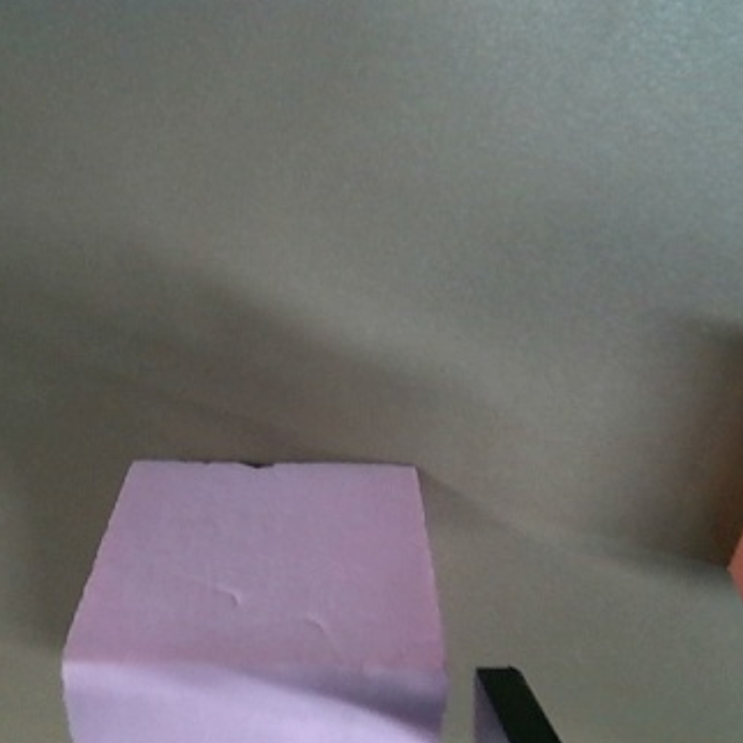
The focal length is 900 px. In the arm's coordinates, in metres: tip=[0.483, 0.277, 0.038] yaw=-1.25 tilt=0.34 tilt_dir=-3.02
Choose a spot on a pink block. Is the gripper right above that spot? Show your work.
Pink block: pixel (254, 674)
Going straight down, the gripper lands at: (214, 681)
Offset right in the image ≈ 0.009 m
Offset up in the image ≈ 0.022 m
Image right, in the arm's axes = (cos(yaw), sin(yaw)) = (cos(-1.25), sin(-1.25)) = (0.315, -0.949)
Image up, in the arm's axes = (-sin(yaw), cos(yaw)) = (0.949, 0.315)
Move = offset right * image right + offset up * image up = 0.009 * (0.315, -0.949) + 0.022 * (0.949, 0.315) = (0.024, -0.002) m
Goal = tip + move = (0.483, 0.277) + (0.024, -0.002) = (0.507, 0.275) m
Length of the move = sqrt(0.024^2 + (-0.002)^2) = 0.024 m
Lined up (within 0.02 m)? 0.024 >= 0.02, so no
